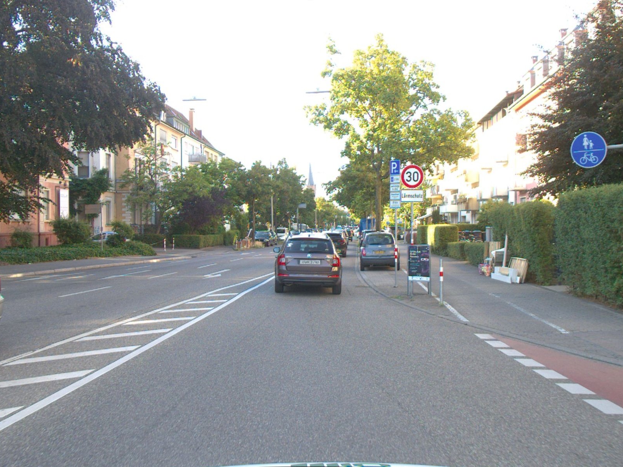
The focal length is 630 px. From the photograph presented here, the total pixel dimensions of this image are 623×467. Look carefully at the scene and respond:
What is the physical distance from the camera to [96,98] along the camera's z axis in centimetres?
2471

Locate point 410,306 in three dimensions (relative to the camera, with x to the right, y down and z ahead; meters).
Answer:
(2.22, 1.57, 14.17)

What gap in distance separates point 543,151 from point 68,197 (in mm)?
33081

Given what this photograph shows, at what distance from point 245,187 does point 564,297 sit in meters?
45.5

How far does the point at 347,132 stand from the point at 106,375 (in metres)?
27.8

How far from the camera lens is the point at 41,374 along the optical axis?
6752mm

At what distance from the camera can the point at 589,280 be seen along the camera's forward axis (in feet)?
46.9

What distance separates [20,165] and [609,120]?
21.9 meters

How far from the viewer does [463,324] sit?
1128cm

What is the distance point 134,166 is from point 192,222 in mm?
7671

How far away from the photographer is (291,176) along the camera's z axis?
7846cm

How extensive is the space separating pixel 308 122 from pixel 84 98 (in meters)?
11.6

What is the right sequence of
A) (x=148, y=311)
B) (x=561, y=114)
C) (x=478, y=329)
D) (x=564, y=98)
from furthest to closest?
(x=561, y=114) > (x=564, y=98) > (x=148, y=311) > (x=478, y=329)

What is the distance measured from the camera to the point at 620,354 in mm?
8473

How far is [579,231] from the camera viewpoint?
14.5 metres

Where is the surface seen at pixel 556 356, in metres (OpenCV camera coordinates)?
(3.25, 1.55, 8.37)

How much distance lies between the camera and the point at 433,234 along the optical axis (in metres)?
38.8

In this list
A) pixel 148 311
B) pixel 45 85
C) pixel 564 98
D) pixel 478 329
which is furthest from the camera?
pixel 45 85

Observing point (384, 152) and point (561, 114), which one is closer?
point (561, 114)

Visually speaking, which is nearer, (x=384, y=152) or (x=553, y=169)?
(x=553, y=169)

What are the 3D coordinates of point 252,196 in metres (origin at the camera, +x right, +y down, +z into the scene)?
(-5.80, -3.52, 62.14)

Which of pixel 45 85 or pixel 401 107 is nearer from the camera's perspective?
pixel 45 85

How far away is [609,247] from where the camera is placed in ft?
42.4
